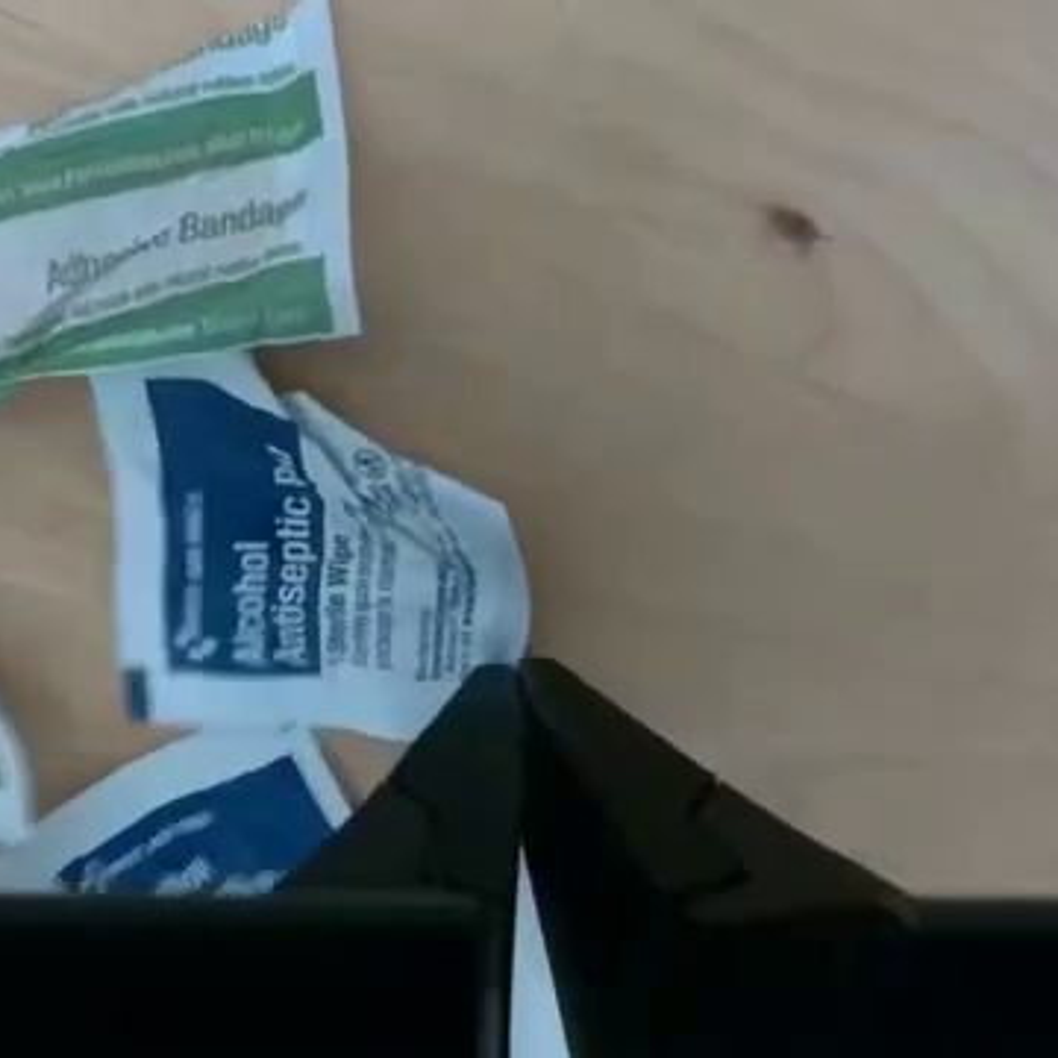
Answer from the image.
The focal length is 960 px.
Input: Am I right that the blue-marked alcohol pad packet at 318,568 is wider than 0.031 meters?
Output: yep
Input: Am I right that the blue label at 242,498 is wider than 0.008 meters?
Output: yep
Input: How much length does the blue label at 242,498 have?
Output: 0.033 meters
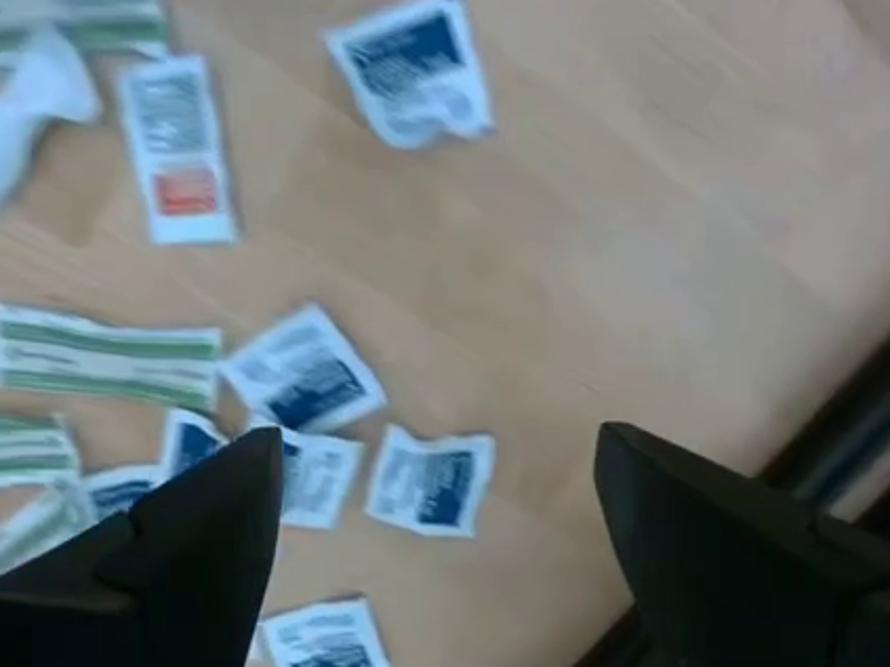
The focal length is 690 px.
Input: Am I right that the packet at 402,53 is wider than 0.027 meters?
Output: yep
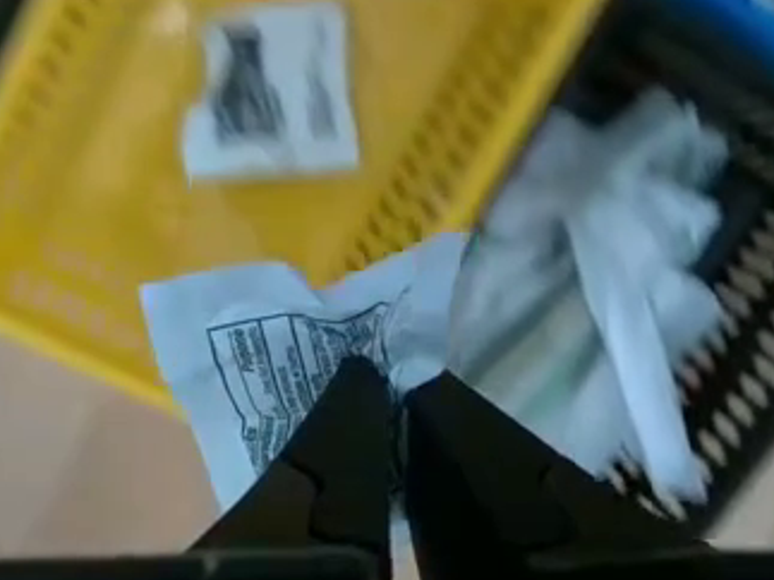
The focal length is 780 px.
Input: Am I right that the small white packet at 271,118 is wider than 0.03 meters?
Output: yep
